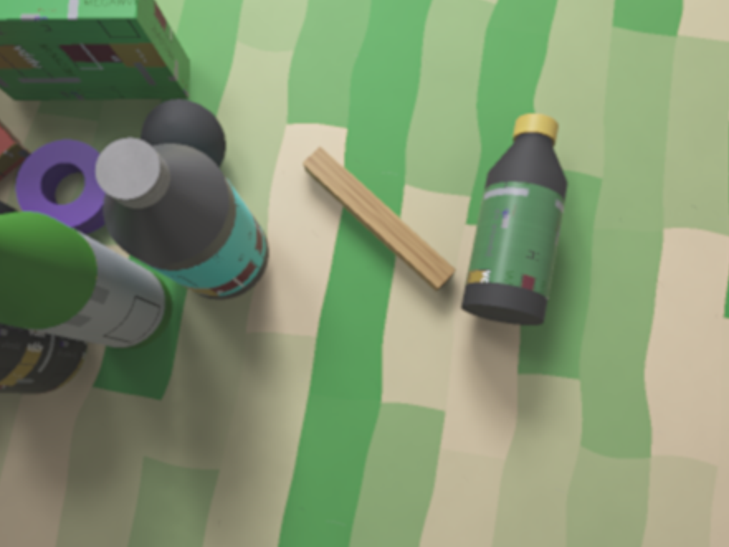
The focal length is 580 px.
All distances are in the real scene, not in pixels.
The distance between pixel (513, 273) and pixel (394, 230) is 9.4 cm.
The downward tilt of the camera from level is 77°.
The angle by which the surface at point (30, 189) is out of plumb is 90°.
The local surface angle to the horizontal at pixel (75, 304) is 90°.
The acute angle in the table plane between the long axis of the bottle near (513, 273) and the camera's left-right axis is 77°.
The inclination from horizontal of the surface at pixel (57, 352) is 90°.
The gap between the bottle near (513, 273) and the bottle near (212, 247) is 14.1 cm.
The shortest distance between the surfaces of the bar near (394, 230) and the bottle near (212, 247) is 5.2 cm.
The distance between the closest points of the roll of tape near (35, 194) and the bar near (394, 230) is 13.7 cm.
